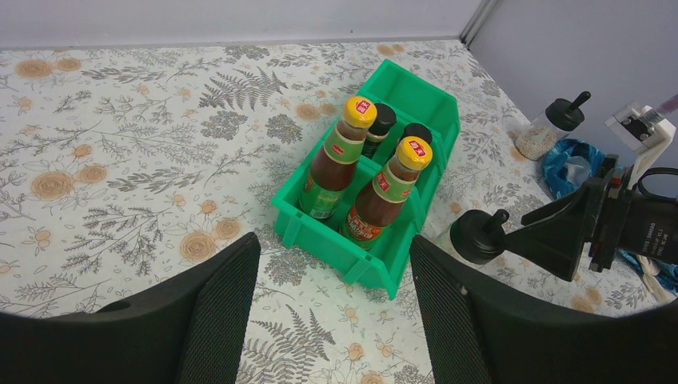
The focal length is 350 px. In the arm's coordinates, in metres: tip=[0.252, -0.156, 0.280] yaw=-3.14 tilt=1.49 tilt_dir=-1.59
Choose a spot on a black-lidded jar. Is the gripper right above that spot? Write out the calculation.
Black-lidded jar: pixel (384, 118)
Where the gripper would land: (268, 355)
Gap right in the image ≈ 0.110 m
Gap up in the image ≈ 0.283 m
Image right, in the arm's axes = (cos(yaw), sin(yaw)) = (cos(-3.14), sin(-3.14)) = (-1.000, -0.002)
Image up, in the arm's axes = (-sin(yaw), cos(yaw)) = (0.002, -1.000)
Move = gap right × image right + gap up × image up = 0.110 × (-1.000, -0.002) + 0.283 × (0.002, -1.000) = (-0.109, -0.283) m
New position = tip + move = (0.252, -0.156) + (-0.109, -0.283) = (0.143, -0.439) m
Distance to move = √((-0.109)² + (-0.283)²) = 0.303 m
Lined up (within 0.02 m)? 0.303 ≥ 0.02, so no
